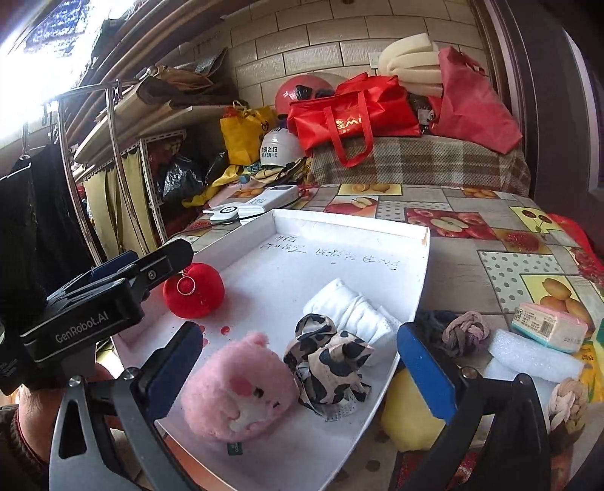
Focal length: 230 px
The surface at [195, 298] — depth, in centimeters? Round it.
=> about 21 centimeters
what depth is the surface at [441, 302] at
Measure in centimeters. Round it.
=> about 20 centimeters
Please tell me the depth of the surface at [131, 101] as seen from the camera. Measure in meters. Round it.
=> about 0.50 meters
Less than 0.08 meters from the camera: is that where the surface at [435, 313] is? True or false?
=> false
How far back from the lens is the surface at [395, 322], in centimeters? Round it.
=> about 15 centimeters
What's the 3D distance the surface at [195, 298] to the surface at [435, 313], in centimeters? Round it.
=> about 22 centimeters
